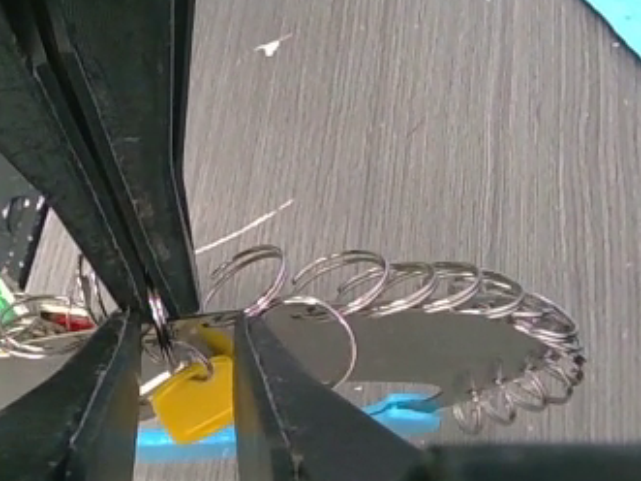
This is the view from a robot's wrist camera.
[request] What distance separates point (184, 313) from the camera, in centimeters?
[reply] Around 14.7cm.
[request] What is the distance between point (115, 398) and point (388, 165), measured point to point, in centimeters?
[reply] Around 32.1cm.
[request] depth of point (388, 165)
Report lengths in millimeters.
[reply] Around 411mm.
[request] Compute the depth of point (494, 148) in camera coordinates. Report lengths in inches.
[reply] Around 16.5in.
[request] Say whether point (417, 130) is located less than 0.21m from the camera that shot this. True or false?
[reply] False.
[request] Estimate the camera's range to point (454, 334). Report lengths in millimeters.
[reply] Around 185mm.
